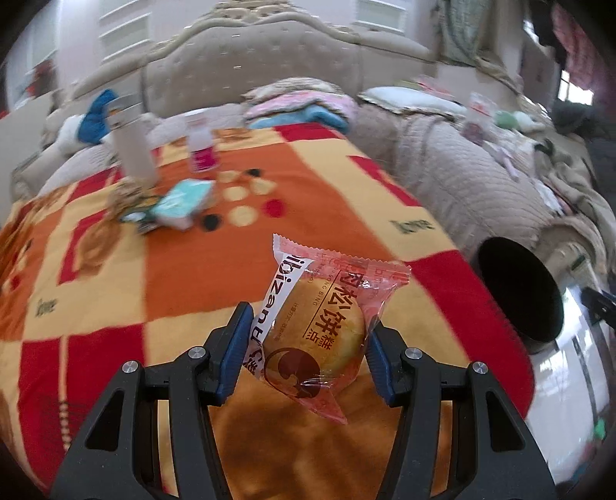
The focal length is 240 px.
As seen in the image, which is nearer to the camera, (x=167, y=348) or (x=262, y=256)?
(x=167, y=348)

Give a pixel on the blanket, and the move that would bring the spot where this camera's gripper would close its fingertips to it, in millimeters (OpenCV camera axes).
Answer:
(154, 269), offset (-161, -15, 88)

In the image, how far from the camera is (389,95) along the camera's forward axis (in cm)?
120.1

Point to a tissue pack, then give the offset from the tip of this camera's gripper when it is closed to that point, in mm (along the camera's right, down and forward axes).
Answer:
[181,202], offset (-151, -94, 129)

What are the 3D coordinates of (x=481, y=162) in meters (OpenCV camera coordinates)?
(0.694, -0.350, 0.694)

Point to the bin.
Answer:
(516, 292)

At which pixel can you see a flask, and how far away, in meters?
[133, 150], 0.279 meters

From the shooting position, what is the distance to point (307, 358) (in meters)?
0.091

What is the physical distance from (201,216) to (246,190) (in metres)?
0.073

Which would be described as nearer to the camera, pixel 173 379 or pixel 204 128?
pixel 173 379

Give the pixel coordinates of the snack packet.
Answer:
[320, 331]

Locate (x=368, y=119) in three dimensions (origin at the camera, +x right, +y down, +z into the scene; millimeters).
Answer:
(314, -653, 1014)

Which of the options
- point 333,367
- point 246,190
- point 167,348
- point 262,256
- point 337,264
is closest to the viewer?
point 333,367

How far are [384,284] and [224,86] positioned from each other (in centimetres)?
157.1

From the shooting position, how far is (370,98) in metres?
1.332

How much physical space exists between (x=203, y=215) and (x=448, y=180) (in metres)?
0.936

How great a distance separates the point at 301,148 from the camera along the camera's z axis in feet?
1.367

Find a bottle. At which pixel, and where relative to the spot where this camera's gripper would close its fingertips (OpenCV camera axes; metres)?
(200,148), offset (-0.168, -0.201, 0.203)

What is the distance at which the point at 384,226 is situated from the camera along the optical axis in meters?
0.264

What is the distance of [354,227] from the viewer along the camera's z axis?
260mm

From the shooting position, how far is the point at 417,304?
0.190m

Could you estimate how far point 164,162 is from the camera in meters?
0.398

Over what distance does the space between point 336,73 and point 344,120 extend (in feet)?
2.390
